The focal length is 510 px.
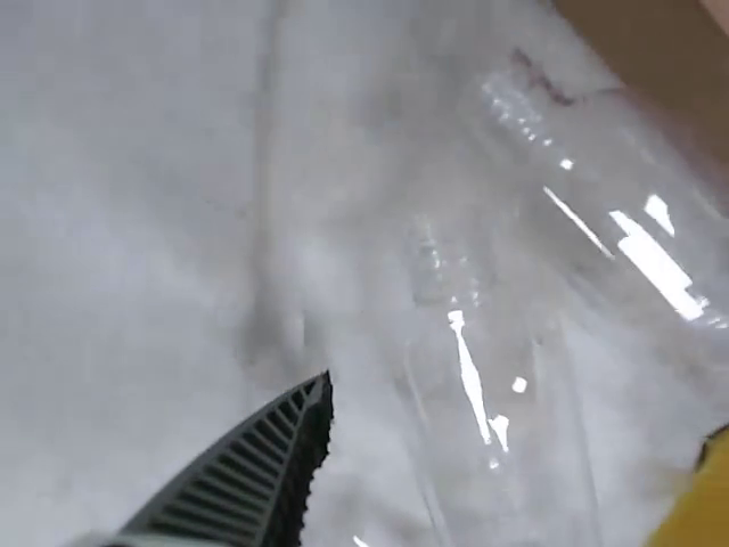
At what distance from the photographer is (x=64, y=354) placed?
0.154 m

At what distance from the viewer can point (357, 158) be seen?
0.422ft

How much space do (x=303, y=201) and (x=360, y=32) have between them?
42mm

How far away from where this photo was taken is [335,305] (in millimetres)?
146

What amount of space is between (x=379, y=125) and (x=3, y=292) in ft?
0.377

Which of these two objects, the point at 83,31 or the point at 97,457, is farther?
the point at 97,457

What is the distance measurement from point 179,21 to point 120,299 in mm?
75

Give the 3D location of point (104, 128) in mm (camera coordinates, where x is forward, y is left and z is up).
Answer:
(126, 64, 36)

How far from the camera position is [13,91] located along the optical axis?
12.2 cm

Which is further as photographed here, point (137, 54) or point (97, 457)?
point (97, 457)

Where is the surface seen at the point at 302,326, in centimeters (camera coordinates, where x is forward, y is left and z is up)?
(14.9, 1.9, -1.5)

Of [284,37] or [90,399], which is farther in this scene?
[90,399]

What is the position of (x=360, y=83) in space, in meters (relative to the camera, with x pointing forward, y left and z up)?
(0.121, 0.001, 0.045)

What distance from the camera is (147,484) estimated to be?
0.176 meters

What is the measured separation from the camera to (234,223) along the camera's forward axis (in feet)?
0.445

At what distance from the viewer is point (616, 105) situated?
0.411 feet

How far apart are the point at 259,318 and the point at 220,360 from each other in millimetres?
19

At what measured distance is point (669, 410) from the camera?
0.530 ft

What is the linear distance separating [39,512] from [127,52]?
0.165 m

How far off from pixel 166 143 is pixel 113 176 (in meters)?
0.017

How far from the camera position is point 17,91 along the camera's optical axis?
12.2 centimetres
